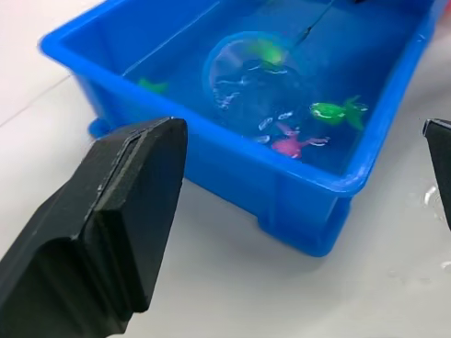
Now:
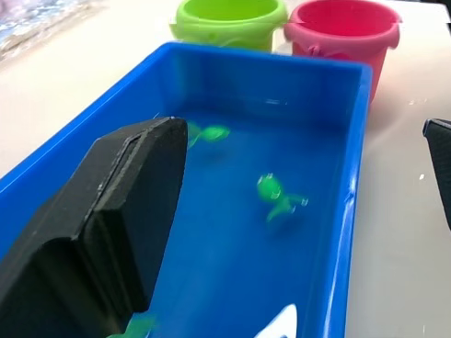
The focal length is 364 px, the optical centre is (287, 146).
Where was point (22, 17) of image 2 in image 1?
out of view
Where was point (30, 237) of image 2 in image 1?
on the gripper
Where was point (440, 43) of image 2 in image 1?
out of view
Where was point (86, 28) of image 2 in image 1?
out of view
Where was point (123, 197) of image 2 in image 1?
on the gripper
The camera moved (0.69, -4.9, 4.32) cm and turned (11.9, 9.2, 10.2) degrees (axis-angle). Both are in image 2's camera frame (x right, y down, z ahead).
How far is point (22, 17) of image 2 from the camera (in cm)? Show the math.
Match in image 1: out of view, so can't triangulate
Depth ≈ 53.3 cm
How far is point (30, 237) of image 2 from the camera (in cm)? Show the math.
Match in image 1: it moves with the camera, so can't triangulate
Depth ≈ 5.4 cm
